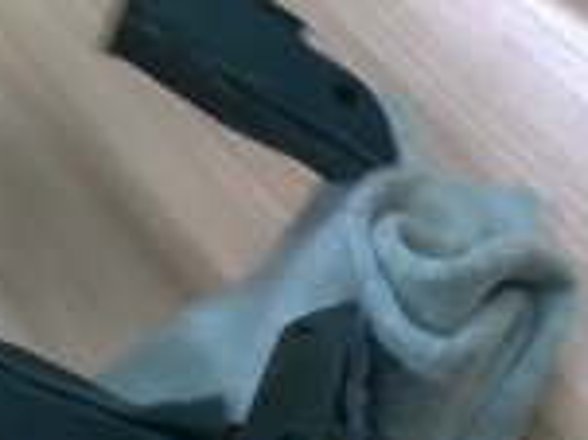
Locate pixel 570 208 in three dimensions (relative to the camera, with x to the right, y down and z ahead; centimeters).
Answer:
(4.8, -0.2, 14.2)

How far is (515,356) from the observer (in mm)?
113

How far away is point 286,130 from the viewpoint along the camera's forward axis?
0.389ft

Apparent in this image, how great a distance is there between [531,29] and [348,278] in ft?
0.284

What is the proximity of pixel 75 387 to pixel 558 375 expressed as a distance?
7.3cm

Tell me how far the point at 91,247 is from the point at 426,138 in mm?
71

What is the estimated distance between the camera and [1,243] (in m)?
0.189

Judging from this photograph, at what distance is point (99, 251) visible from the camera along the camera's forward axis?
17.8 cm

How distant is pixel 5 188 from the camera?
7.69 inches

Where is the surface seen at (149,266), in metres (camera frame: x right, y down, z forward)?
(-0.027, 0.010, 0.171)

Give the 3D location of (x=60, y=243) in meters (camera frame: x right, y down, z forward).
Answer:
(-0.047, 0.005, 0.183)

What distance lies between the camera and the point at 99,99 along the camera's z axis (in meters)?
0.196

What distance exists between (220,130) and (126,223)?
27 millimetres

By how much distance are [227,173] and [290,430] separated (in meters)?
0.112

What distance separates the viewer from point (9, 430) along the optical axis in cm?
10.3

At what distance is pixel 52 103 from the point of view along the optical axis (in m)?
0.201

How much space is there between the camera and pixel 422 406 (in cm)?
9.9
